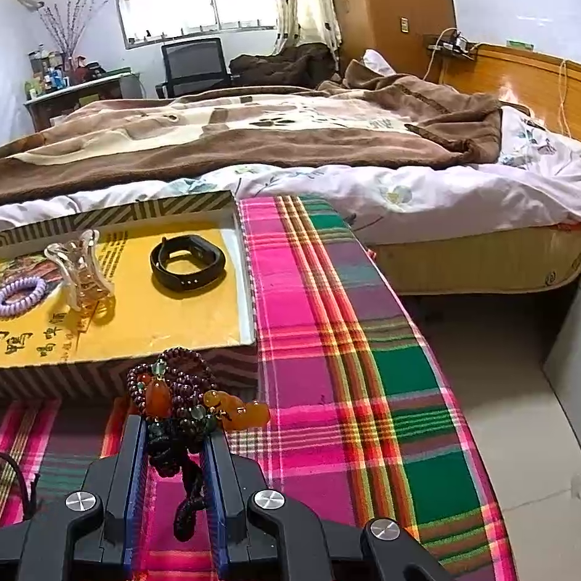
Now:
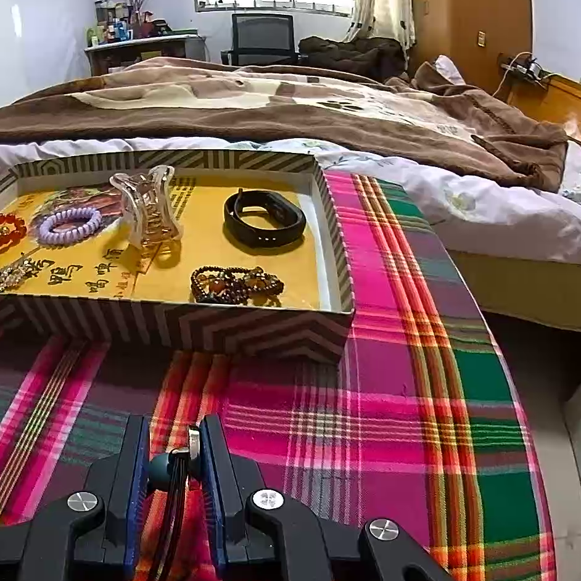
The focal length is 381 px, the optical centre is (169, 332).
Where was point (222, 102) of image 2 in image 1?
[157, 140]
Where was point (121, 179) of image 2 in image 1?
[53, 251]
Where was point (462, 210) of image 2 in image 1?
[399, 203]
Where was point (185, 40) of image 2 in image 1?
[119, 80]
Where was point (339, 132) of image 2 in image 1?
[271, 151]
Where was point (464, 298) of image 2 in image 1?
[385, 298]
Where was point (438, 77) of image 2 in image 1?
[368, 72]
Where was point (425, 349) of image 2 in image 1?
[343, 356]
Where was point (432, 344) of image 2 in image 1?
[350, 350]
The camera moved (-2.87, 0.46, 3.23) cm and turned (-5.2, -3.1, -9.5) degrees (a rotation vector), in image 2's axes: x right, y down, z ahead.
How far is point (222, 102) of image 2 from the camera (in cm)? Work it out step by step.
In image 1: (157, 140)
Lens distortion: too large to triangulate
Estimated depth ≈ 86.9 cm
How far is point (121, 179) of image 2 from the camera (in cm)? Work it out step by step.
In image 1: (53, 251)
Lens distortion: too large to triangulate
Estimated depth ≈ 25.6 cm
